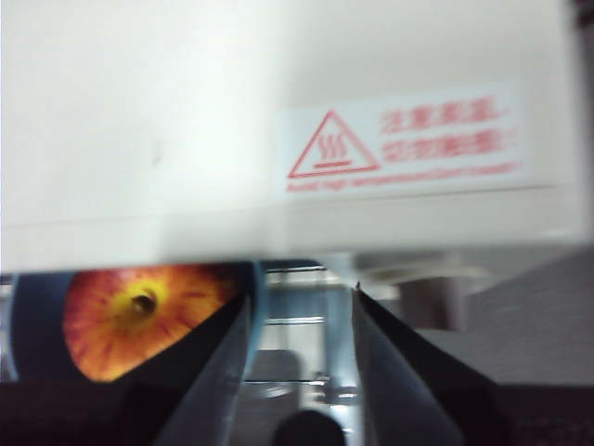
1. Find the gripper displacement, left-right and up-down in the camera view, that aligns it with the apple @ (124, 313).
7 centimetres left / 2 centimetres down
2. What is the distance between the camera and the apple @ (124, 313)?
approx. 16 centimetres
